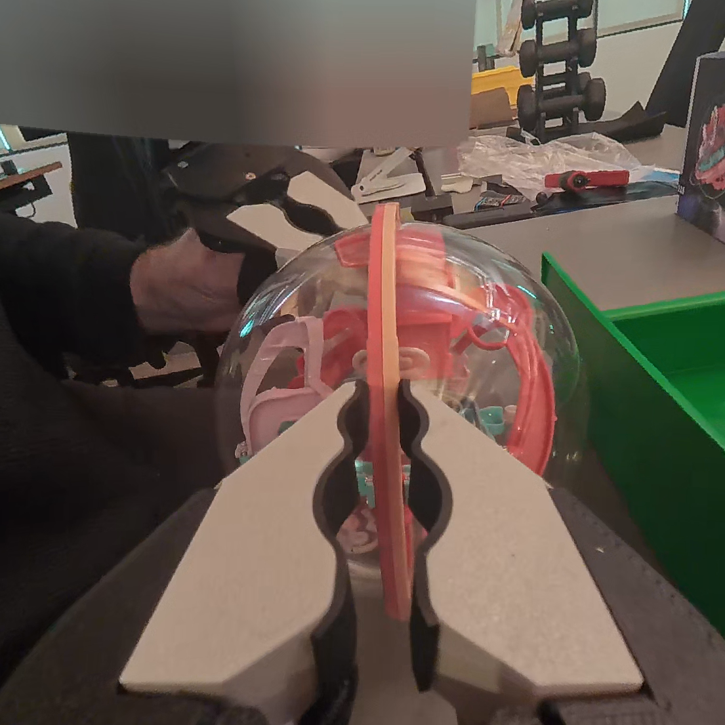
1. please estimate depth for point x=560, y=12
124.2 cm, roughly.
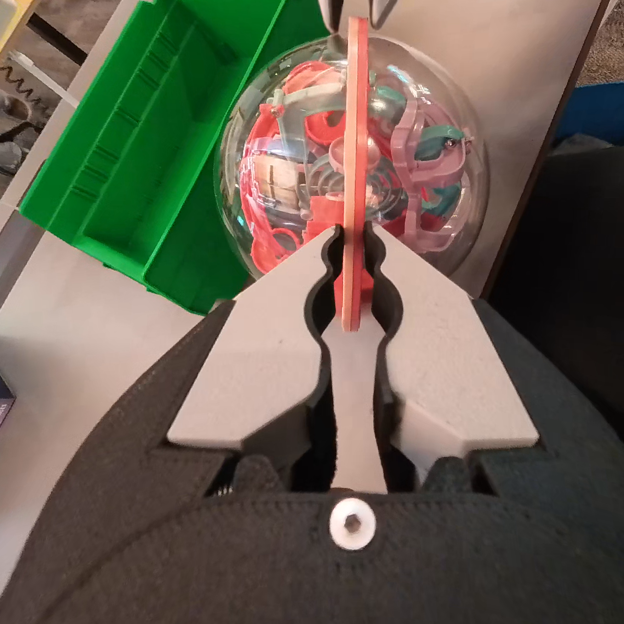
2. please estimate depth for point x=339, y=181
14.3 cm, roughly.
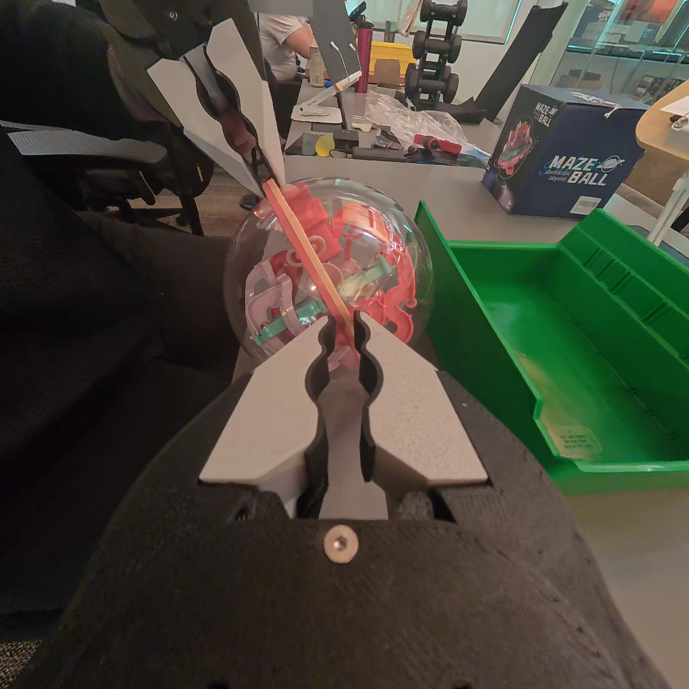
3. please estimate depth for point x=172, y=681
3.6 cm, roughly.
